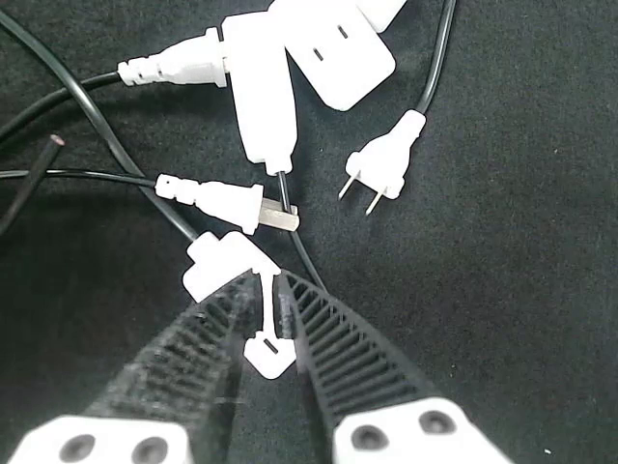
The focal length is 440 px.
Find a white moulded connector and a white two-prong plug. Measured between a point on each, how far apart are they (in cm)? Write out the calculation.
White moulded connector: at (263, 353), depth ≈ 15.1 cm
White two-prong plug: at (381, 167), depth ≈ 17.4 cm
Difference across the image ≈ 8.1 cm
Depth difference = 17.4 - 15.1 = 2.3 cm
Straight-line distance = sqrt(difference across the image^2 + depth difference^2) = sqrt(8.1^2 + 2.3^2) = 8.4 cm
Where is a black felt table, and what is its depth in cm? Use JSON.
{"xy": [521, 243], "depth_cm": 19.1}
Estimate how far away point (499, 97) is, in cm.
19.8
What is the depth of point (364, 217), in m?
0.184
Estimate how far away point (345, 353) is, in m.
0.099
